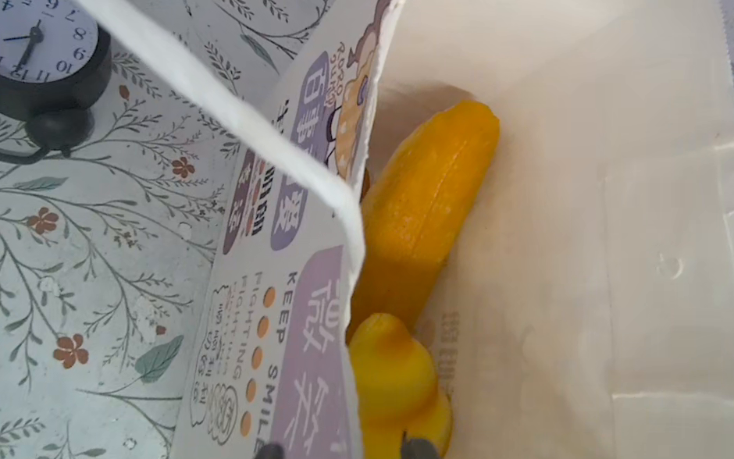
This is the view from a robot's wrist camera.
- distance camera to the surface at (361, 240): 11.6 cm.
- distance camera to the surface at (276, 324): 16.0 cm.
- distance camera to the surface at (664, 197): 18.2 cm.
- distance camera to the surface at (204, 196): 36.4 cm.
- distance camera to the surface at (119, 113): 35.0 cm.
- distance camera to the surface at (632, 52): 20.0 cm.
